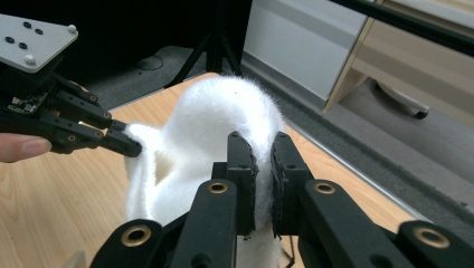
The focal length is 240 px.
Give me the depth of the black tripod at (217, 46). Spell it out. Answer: fifty-eight inches
